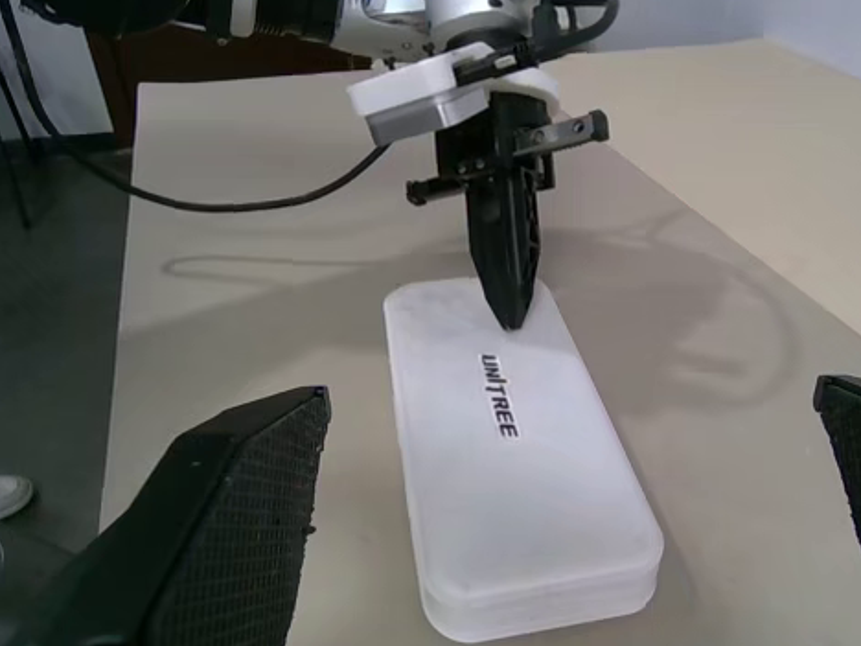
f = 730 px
What would you say the width of the pencil case is, in m? Answer: 0.081m
depth from camera for the pencil case
Report lengths in m. Answer: 0.261m
